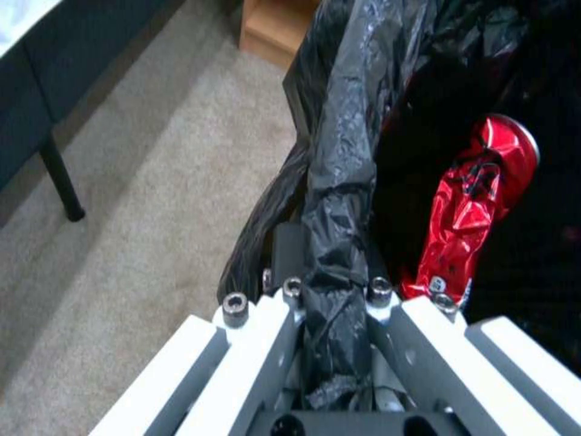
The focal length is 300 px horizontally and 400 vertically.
How much further from the camera does the point at <273, 91> appear to be than the point at <223, 211>, in centimetres? No need to be exact.
23 cm.

What depth does the camera see the crushed red can at <472, 206> at, in centimetres? No need to be exact.
20 cm.

Which one is closer to the lens, the point at <74, 200> or the point at <533, 109>, in this image?
The point at <533, 109>.

